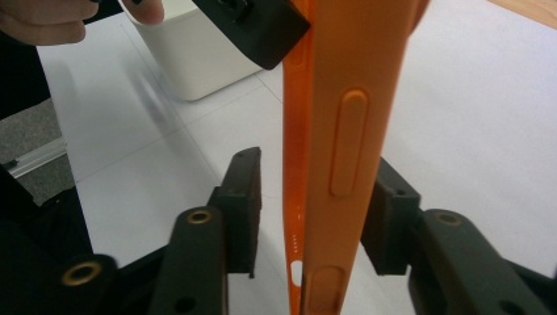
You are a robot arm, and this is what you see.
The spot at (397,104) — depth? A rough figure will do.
27cm

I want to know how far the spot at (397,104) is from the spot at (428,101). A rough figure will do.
3cm

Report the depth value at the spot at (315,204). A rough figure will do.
6cm

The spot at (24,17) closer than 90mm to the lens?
no

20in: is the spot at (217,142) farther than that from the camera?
no

